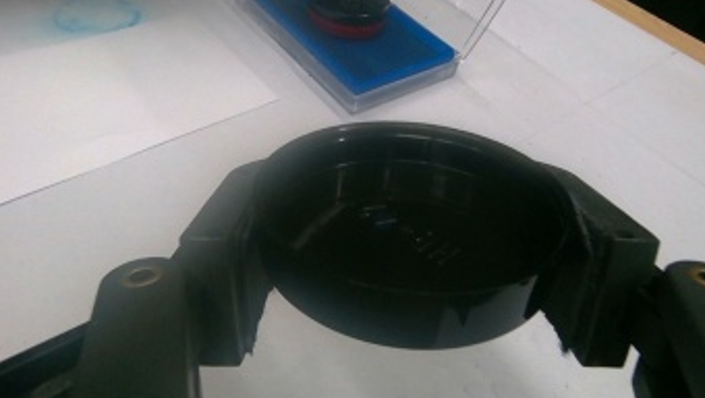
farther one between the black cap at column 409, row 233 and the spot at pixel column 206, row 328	the black cap at column 409, row 233
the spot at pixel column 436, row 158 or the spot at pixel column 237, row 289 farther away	the spot at pixel column 436, row 158
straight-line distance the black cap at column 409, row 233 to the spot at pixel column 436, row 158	31 millimetres
